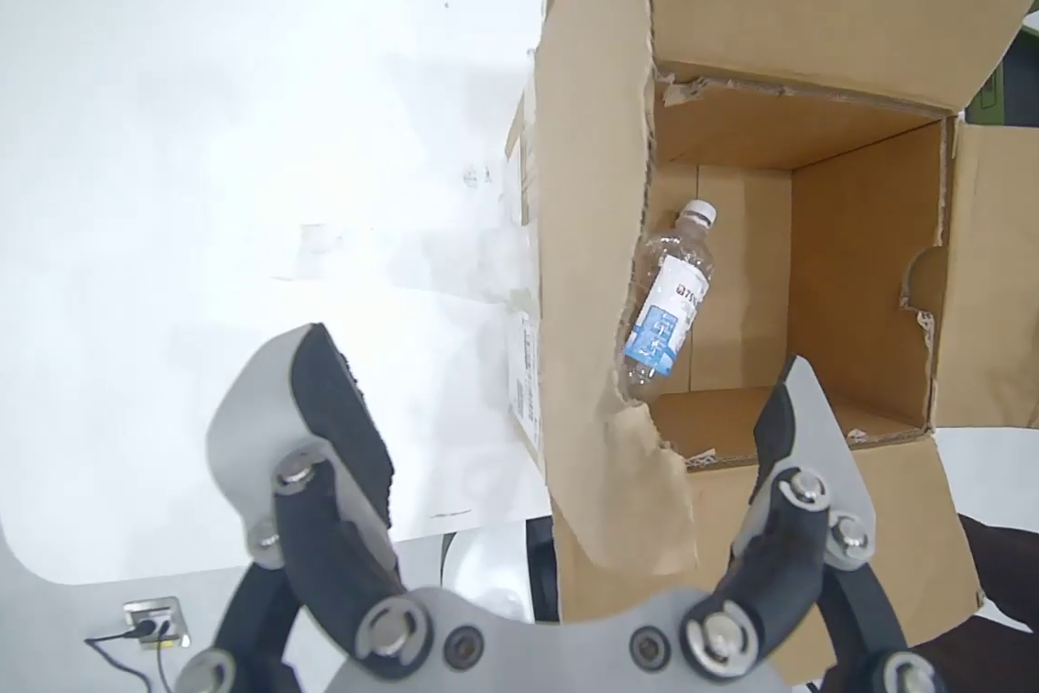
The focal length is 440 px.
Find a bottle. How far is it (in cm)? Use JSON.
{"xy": [676, 275], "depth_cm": 34.5}
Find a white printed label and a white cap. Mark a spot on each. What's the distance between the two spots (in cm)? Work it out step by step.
White printed label: pixel (664, 319), depth ≈ 34.5 cm
White cap: pixel (701, 212), depth ≈ 37.1 cm
Gap across the image ≈ 10.0 cm
Depth gap = 37.1 - 34.5 = 2.6 cm
Straight-line distance = sqrt(gap across the image^2 + depth gap^2) = sqrt(10.0^2 + 2.6^2) = 10.3 cm
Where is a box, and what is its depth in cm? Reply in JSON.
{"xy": [771, 37], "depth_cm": 23.5}
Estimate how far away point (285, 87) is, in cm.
32.6
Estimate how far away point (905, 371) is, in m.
0.343
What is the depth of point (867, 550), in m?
0.078
